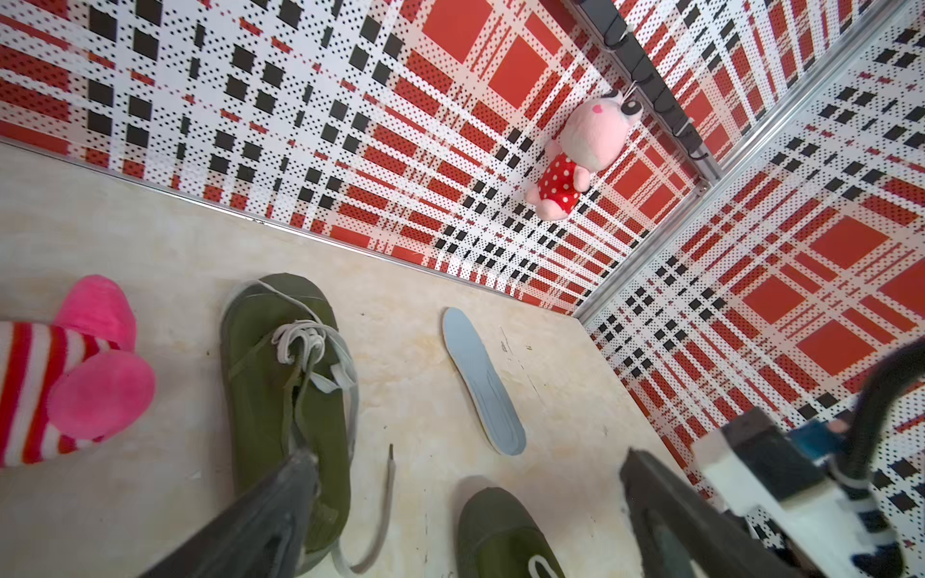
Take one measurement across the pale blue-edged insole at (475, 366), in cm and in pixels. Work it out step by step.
Actual size ≈ 23.2 cm
Opposite edges: (449, 308), (515, 455)
Size in the image = √((515 - 449)² + (455 - 308)²) = 161 px
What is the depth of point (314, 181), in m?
0.491
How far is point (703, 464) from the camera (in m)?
0.179
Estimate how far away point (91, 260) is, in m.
0.289
